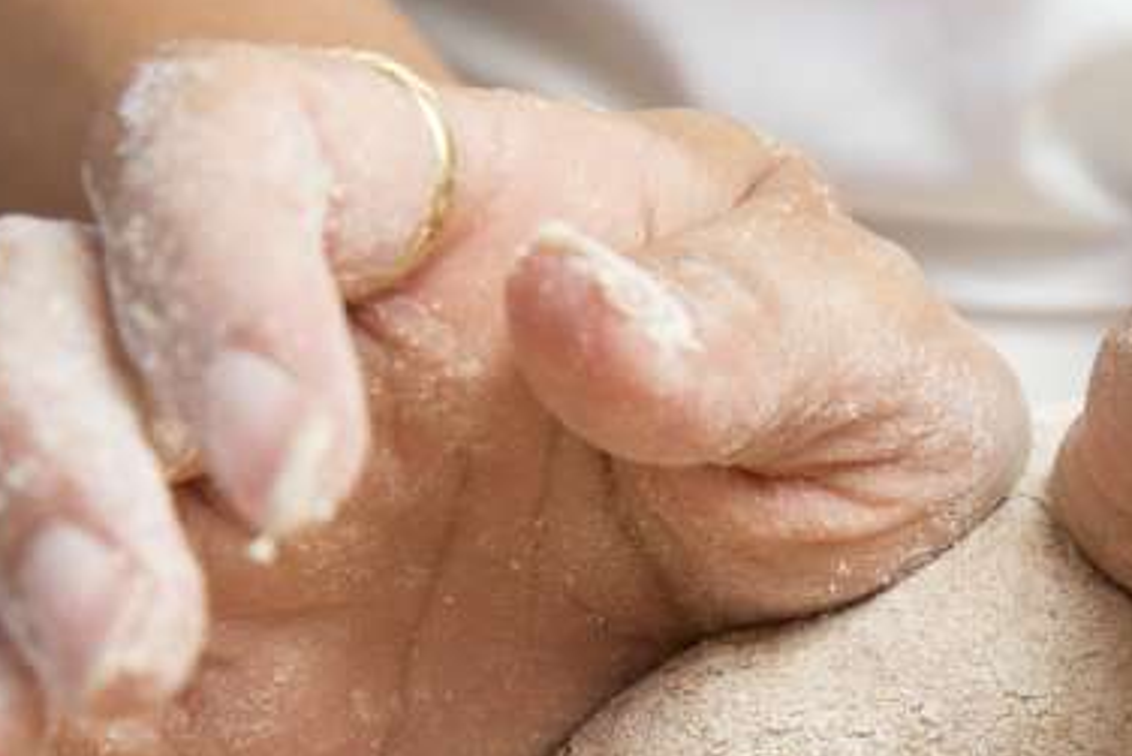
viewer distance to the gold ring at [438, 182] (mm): 287
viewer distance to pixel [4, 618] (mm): 251
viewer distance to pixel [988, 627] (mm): 320
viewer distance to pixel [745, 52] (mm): 410
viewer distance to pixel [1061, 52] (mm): 401
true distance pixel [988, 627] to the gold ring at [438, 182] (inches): 2.7
